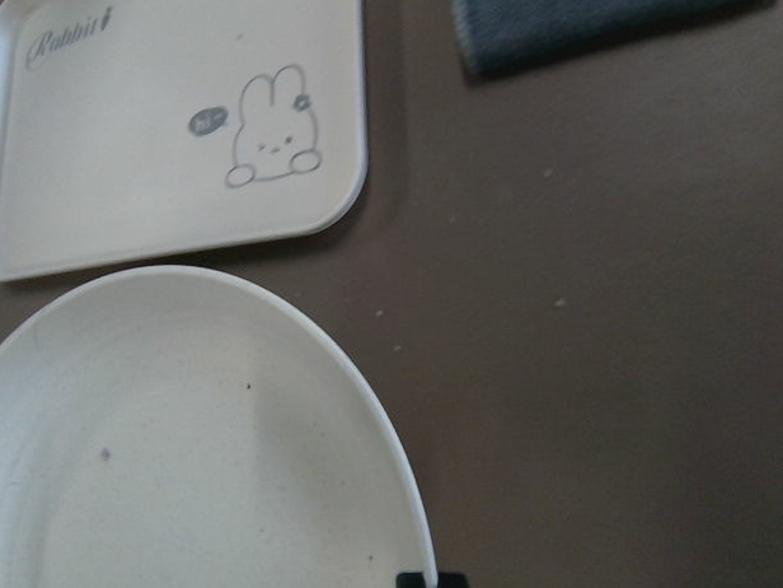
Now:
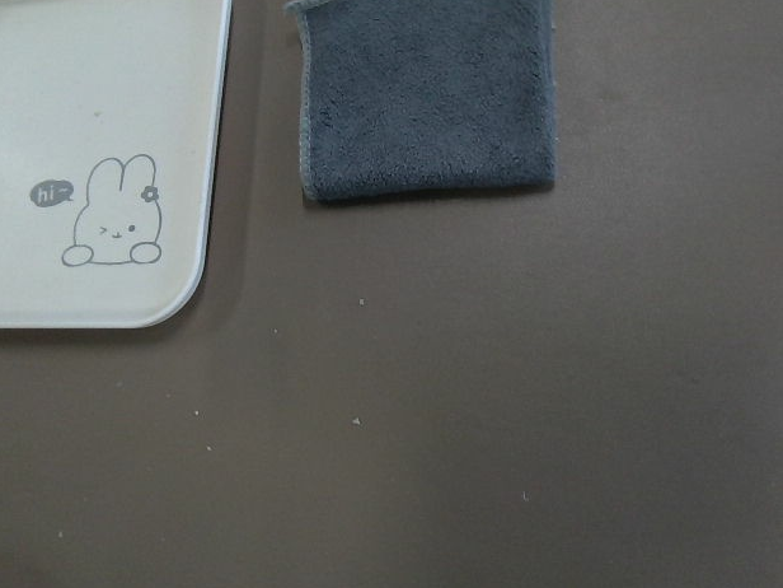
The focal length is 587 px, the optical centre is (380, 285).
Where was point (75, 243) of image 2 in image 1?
[237, 164]
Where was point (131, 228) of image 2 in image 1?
[288, 140]
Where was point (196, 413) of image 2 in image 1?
[378, 314]
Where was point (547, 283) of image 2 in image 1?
[780, 112]
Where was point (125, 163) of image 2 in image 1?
[273, 78]
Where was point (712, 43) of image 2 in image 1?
out of view
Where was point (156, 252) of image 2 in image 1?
[316, 159]
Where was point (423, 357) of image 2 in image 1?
[629, 221]
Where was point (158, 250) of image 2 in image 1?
[317, 156]
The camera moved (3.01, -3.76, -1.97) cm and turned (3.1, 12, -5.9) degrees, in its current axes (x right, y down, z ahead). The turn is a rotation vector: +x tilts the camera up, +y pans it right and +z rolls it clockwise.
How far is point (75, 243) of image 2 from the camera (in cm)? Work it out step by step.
Same point in image 1: (237, 164)
Lens distortion: small
With the camera's turn undone = (237, 164) rotated by (-3.1, -12, 5.9) degrees = (113, 168)
Shift in y = 168 − 243 = -75 px
Pixels from centre = 168 − 285 = -117 px
Depth = (focal length × move down − pixels from centre × move ahead) / shift = (587 × (-3.76) − (-117) × (-1.97)) / (-75) = (-2207.12 − 230.49) / (-75) = -2437.61 / (-75) = 32.5 cm
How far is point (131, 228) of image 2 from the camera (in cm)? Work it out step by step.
Same point in image 1: (288, 140)
Lens distortion: small
With the camera's turn undone = (288, 140) rotated by (-3.1, -12, 5.9) degrees = (173, 151)
Shift in y = 151 − 228 = -77 px
Pixels from centre = 151 − 285 = -134 px
Depth = (focal length × move down − pixels from centre × move ahead) / shift = (587 × (-3.76) − (-134) × (-1.97)) / (-77) = (-2207.12 − 263.98) / (-77) = -2471.1 / (-77) = 32.1 cm
